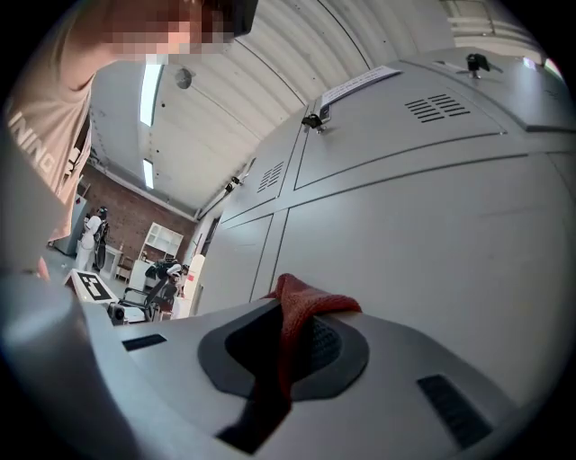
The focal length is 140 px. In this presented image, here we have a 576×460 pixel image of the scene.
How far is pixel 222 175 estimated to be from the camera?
2.38m

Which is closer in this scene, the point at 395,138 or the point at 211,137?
the point at 395,138

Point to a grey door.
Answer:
(433, 225)

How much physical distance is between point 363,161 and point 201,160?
2.79 metres

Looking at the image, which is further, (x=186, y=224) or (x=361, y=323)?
(x=186, y=224)

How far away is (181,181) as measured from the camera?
2629mm

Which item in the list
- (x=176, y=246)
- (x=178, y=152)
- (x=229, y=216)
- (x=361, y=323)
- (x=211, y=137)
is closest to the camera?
(x=361, y=323)

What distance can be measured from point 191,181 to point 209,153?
3.849 feet

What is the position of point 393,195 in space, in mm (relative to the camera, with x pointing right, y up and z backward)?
(83, 28, -91)

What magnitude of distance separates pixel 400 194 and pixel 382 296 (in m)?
0.08

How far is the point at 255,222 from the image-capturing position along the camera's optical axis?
0.23m

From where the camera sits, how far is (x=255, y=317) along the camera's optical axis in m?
0.07

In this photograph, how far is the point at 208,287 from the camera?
263 millimetres

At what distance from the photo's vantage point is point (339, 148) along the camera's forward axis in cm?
16.0

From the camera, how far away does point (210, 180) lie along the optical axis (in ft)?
8.31

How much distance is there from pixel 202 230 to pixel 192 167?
1752 mm

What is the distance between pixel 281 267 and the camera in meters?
0.14

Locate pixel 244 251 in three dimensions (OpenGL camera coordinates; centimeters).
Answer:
(-7.3, -3.3, -21.3)
